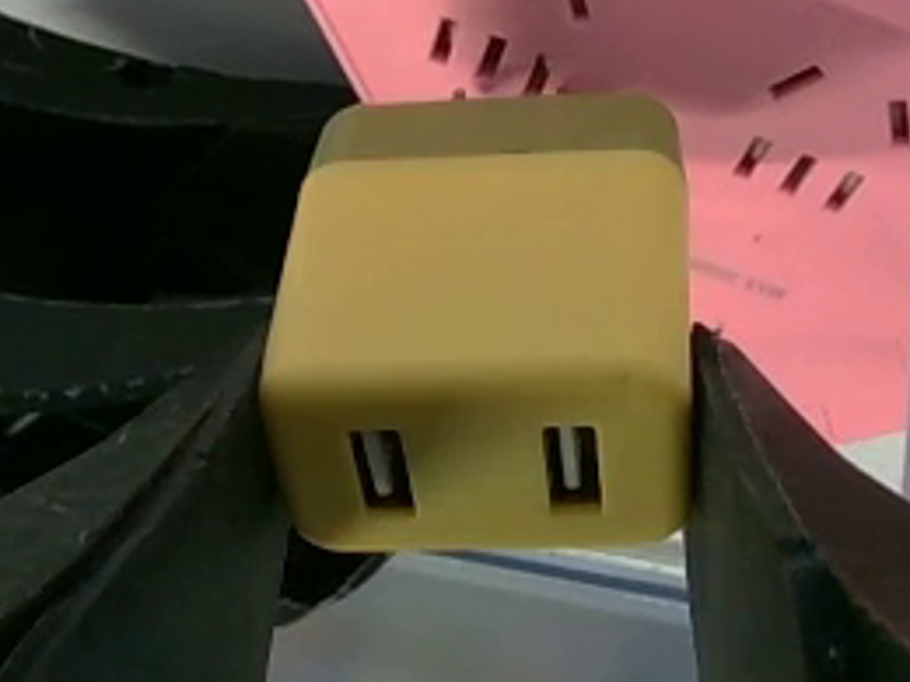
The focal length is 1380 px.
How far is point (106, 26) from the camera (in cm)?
26.8
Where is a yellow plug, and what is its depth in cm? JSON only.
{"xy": [474, 316], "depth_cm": 13.0}
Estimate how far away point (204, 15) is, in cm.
25.3
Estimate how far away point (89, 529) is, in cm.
8.9
